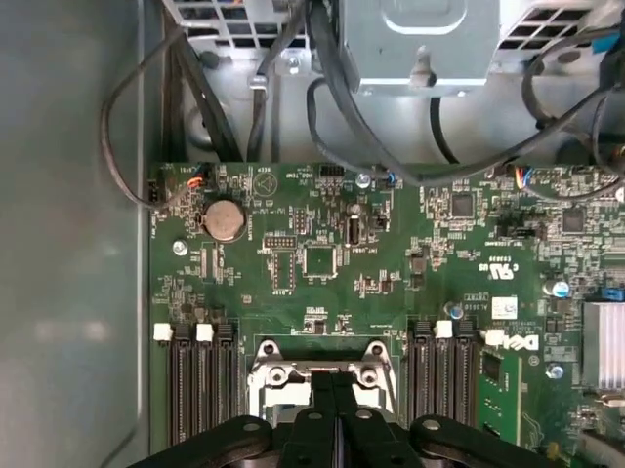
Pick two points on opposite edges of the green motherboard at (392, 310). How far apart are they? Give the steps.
True size ≈ 22.5 cm
Opposite edges: (151, 305), (583, 315)
Size in the image = √((583 − 151)² + (315 − 305)²) = 432 px
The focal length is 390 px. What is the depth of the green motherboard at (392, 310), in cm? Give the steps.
Distance from the camera = focal length × true size / size in the image = 390 × 22.5 / 432 = 20.3 cm
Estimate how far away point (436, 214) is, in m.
0.201
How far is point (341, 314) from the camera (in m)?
0.201
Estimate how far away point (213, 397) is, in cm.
19.9
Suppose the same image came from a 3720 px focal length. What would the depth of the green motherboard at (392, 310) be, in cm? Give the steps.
Distance from the camera = focal length × true size / size in the image = 3720 × 22.5 / 432 = 193.8 cm
